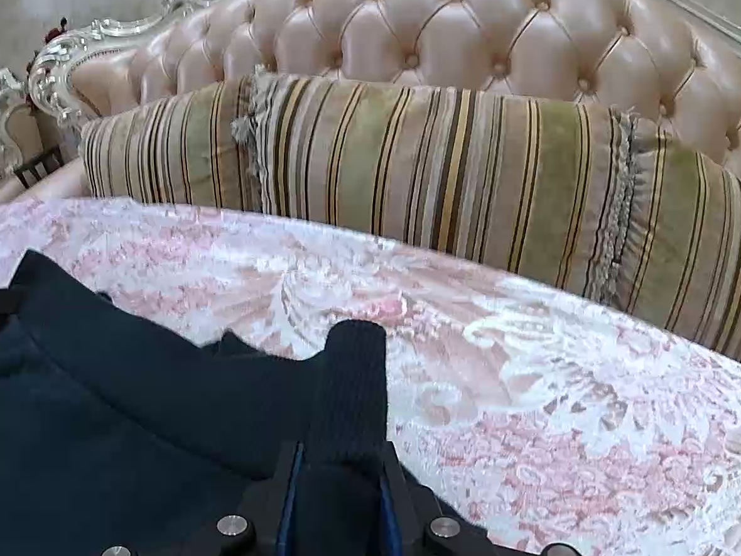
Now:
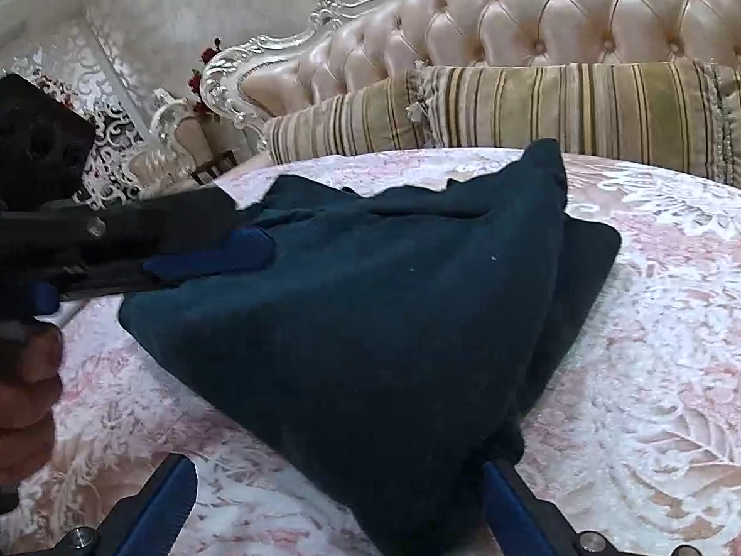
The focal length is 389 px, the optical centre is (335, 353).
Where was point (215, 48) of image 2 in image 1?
[60, 28]
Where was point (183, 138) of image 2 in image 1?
[14, 129]
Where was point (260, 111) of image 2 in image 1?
[87, 108]
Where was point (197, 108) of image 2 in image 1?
[28, 98]
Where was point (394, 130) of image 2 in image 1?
[214, 149]
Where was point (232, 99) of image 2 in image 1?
[58, 93]
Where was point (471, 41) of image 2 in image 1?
[329, 44]
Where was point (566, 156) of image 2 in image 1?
[423, 256]
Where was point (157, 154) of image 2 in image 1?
out of view
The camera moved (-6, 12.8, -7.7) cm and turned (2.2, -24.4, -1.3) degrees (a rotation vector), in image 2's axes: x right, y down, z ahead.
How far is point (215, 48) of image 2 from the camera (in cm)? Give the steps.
Match in image 1: (60, 28)
Lens distortion: too large to triangulate
Depth ≈ 118.7 cm
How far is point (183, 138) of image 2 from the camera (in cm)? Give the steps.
Match in image 1: (14, 129)
Lens distortion: too large to triangulate
Depth ≈ 160.0 cm
